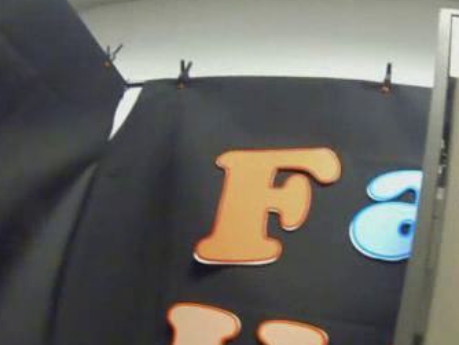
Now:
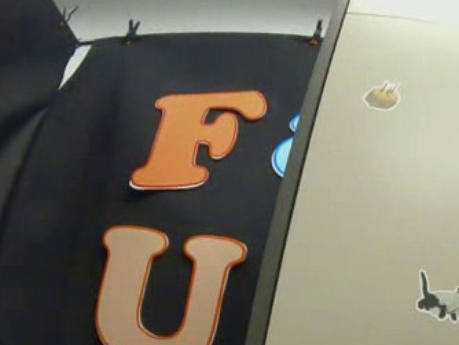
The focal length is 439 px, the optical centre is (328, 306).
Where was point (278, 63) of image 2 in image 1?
[349, 115]
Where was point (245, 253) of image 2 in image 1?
[325, 342]
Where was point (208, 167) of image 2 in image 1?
[280, 239]
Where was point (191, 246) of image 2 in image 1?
[266, 331]
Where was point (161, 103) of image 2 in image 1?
[223, 161]
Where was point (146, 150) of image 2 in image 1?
[210, 217]
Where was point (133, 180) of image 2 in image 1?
[199, 253]
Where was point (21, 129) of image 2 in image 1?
[69, 189]
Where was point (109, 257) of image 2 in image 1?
[175, 337]
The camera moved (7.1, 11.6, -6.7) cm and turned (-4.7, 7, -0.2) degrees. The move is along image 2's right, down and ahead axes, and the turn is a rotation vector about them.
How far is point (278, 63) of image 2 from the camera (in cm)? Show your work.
Match in image 1: (349, 115)
Lens distortion: too large to triangulate
Estimated depth ≈ 94.6 cm
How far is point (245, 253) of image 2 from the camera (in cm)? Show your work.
Match in image 1: (325, 342)
Lens distortion: too large to triangulate
Estimated depth ≈ 87.5 cm
